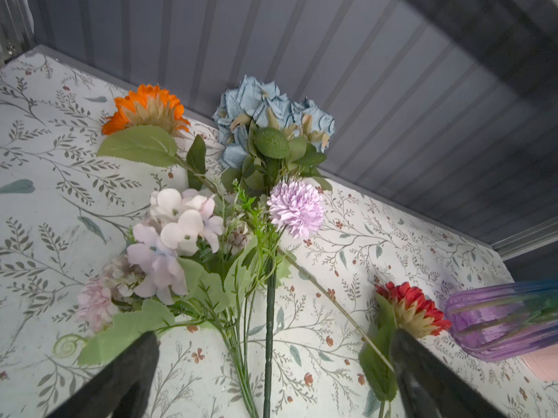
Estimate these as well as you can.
1. Would a move to the left bring the gripper in line with the orange daisy at (148, 106)?
A: No
B: Yes
B
2. In this wrist-cam shot, is the lilac flower at (295, 201) on the left or the right side of the fingers?
A: right
B: left
A
3. Along the gripper's axis, how far is the lilac flower at (295, 201) ahead of the jaws?
A: 15.0 cm
B: 3.4 cm
C: 7.2 cm
A
